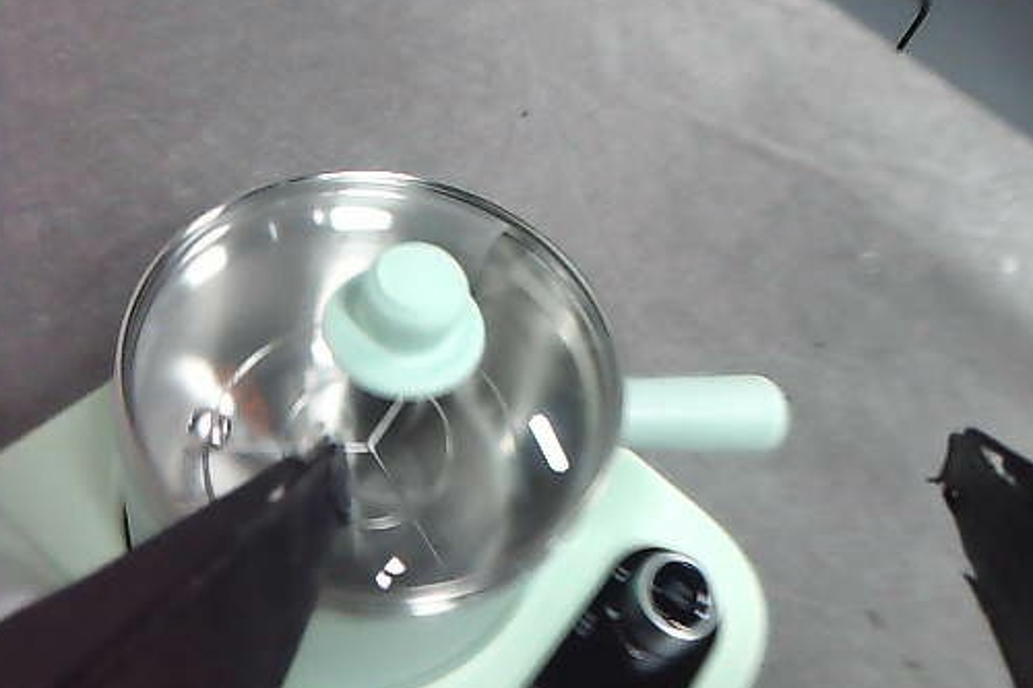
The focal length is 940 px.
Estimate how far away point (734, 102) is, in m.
0.714
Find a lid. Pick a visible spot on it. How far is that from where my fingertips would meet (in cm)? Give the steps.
Where the fingertips would meet: at (655, 464), depth: about 12.3 cm
Lid: at (381, 315), depth: about 27.2 cm
Ahead = object depth - fingertip depth = 27.2 - 12.3 = 14.9 cm
Right of the fingertips: about -7.8 cm
Down from the fingertips: about -0.7 cm
Total distance = sqrt(ahead^2 + right^2 + down^2) = sqrt(14.9^2 + (-7.8)^2 + (-0.7)^2) = 16.8 cm
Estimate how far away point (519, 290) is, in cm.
34.6
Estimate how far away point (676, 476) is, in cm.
48.7
